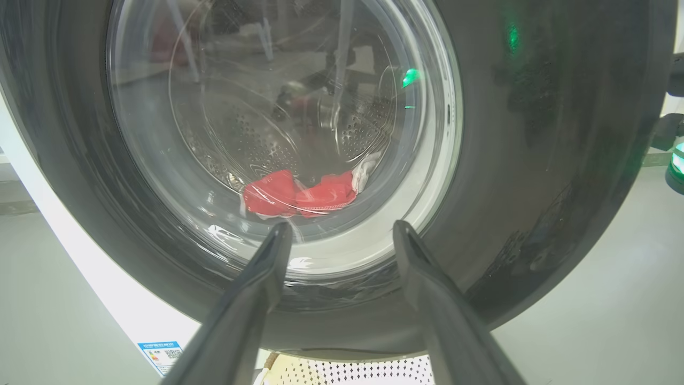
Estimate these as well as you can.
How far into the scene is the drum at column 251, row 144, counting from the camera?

The camera is 35.0 cm from the drum at column 251, row 144.

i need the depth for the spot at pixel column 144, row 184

Close to 29.1 cm.

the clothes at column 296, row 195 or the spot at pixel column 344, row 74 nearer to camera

That's the spot at pixel column 344, row 74.

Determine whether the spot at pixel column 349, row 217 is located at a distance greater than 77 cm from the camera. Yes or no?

No

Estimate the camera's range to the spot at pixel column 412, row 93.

The spot at pixel column 412, row 93 sits about 28.2 cm away.

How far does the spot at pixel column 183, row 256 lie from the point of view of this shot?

About 31.8 cm.

